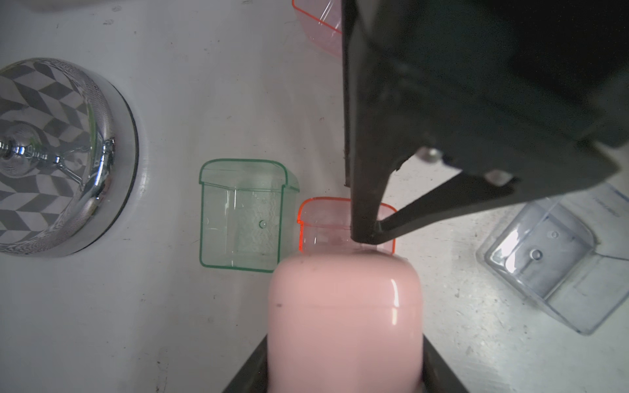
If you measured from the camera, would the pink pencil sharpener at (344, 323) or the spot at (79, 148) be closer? the pink pencil sharpener at (344, 323)
